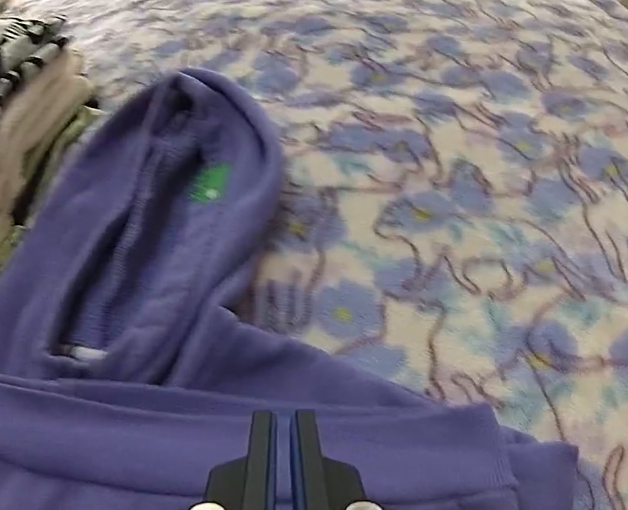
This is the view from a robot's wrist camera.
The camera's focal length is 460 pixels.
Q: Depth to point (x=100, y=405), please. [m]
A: 0.216 meters
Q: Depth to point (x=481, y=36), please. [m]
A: 0.474 meters
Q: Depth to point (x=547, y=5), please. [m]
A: 0.517 meters
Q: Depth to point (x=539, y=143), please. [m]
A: 0.357 meters
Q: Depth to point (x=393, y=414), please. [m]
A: 0.216 meters
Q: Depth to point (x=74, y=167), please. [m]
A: 0.366 meters
